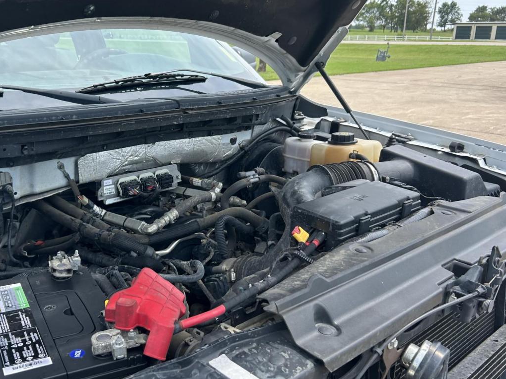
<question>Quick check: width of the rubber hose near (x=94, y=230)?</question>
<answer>0.03m</answer>
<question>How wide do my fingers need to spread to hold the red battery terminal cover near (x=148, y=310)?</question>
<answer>0.12m</answer>
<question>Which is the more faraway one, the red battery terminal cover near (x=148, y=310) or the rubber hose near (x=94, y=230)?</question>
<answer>the rubber hose</answer>
